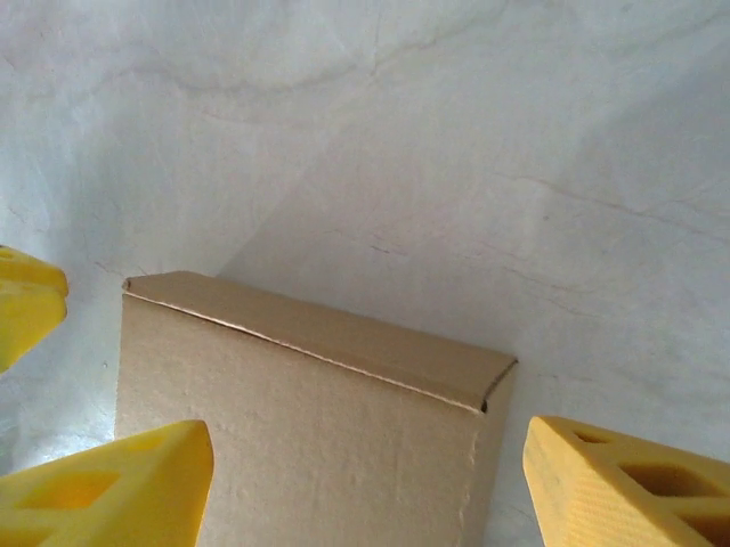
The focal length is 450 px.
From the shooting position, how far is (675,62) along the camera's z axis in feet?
0.436

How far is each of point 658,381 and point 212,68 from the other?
9.13 inches

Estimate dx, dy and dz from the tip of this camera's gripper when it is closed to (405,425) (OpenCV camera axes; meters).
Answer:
(0.011, 0.008, 0.034)

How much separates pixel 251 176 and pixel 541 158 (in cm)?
13.0

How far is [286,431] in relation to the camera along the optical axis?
0.482 feet

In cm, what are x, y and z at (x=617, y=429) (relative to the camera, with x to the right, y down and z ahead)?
(8.5, 5.1, 14.6)

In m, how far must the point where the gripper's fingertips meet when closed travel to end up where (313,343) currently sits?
0.054

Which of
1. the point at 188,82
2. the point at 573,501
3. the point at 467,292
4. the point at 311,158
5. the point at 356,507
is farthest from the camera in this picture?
the point at 188,82

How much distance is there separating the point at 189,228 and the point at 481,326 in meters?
0.159

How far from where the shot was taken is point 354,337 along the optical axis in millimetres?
155

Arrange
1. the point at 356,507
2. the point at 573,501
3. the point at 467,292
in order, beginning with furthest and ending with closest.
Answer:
the point at 467,292 > the point at 356,507 > the point at 573,501

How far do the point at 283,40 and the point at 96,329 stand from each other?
0.691ft

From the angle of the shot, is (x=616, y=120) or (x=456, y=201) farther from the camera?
(x=456, y=201)

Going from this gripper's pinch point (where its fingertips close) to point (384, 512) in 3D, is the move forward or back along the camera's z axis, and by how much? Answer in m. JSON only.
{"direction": "forward", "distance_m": 0.039}

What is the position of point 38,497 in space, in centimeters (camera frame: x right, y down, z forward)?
(-4.7, 3.3, 6.5)

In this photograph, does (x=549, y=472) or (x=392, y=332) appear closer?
(x=549, y=472)

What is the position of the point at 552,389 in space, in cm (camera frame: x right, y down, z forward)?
(6.7, 4.0, 15.5)

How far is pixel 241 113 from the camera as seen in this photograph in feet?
0.708

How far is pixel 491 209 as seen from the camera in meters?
0.162

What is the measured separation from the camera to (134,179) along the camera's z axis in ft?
0.845

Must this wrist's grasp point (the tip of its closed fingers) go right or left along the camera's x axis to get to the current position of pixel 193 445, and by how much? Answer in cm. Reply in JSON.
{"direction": "left", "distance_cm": 3.3}

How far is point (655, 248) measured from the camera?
0.453 ft

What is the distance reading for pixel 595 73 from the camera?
14.3cm

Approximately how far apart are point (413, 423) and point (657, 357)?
0.081m

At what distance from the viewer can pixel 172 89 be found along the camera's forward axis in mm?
238

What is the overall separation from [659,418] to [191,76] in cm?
25.2
